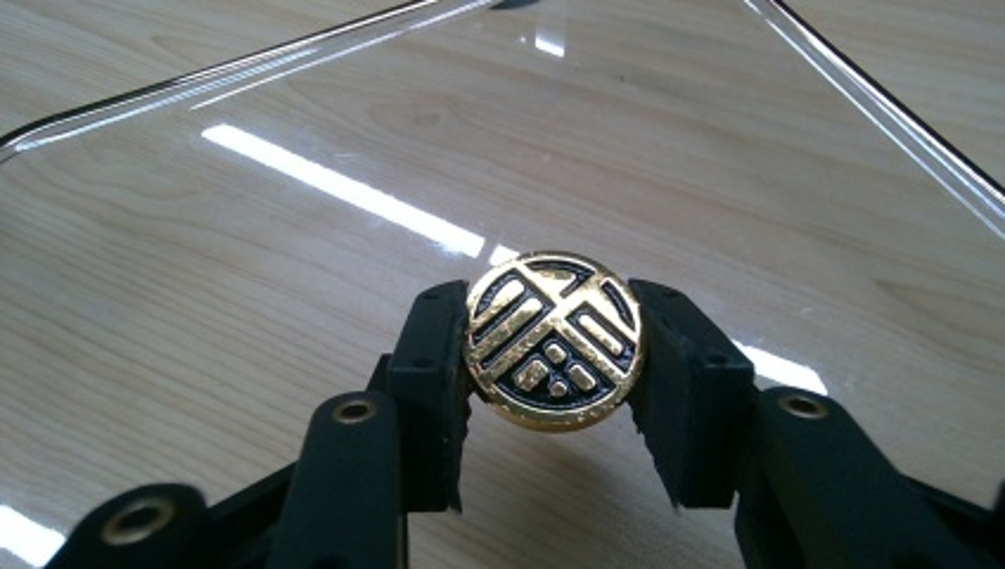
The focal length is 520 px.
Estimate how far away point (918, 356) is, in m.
0.142
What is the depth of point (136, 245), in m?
0.168
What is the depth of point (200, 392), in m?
0.141
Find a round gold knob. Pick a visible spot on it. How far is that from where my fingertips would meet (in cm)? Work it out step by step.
Where the fingertips would meet: pixel (542, 324), depth ≈ 11.2 cm
Round gold knob: pixel (553, 337), depth ≈ 8.8 cm
Forward = object depth - fingertip depth = 8.8 - 11.2 = -2.4 cm
Right of the fingertips ≈ 0.0 cm
Down from the fingertips ≈ 0.1 cm
Total distance = √(forward² + right² + down²) = √((-2.4)² + 0.0² + 0.1²) = 2.4 cm
